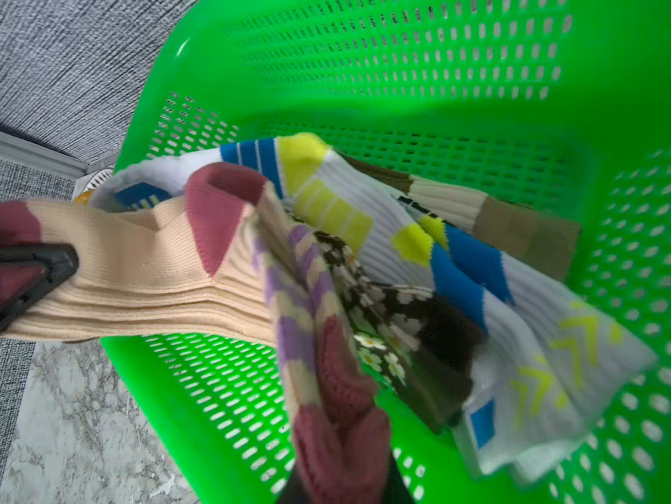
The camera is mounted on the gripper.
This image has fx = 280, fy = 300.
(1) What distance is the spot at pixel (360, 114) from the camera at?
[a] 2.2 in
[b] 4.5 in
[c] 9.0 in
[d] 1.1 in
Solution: [c] 9.0 in
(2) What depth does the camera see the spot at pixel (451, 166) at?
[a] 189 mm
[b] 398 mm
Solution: [a] 189 mm
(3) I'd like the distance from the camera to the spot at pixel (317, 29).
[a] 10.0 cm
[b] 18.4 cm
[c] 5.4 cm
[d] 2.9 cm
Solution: [b] 18.4 cm
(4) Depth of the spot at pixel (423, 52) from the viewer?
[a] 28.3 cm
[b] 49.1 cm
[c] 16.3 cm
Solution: [c] 16.3 cm
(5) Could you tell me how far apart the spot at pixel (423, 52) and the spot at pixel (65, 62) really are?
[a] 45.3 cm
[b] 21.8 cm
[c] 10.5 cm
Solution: [a] 45.3 cm
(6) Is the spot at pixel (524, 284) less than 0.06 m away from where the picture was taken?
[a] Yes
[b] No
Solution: [b] No
